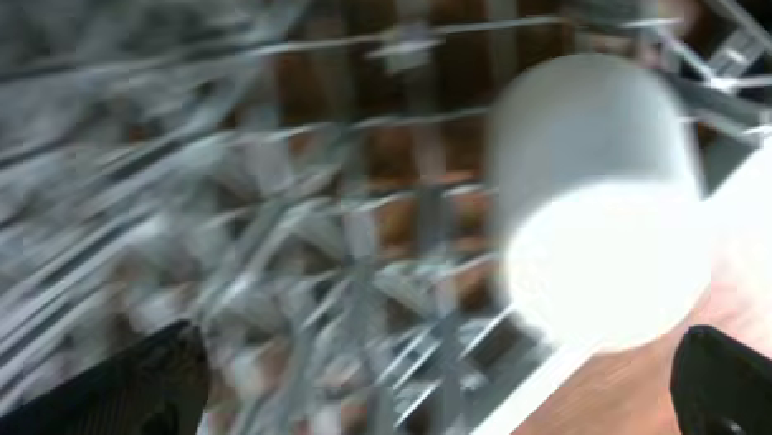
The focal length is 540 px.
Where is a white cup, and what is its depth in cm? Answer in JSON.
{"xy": [595, 169], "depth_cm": 14.0}
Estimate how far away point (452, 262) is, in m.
0.278
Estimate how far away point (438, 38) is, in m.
0.248
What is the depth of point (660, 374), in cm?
30.5
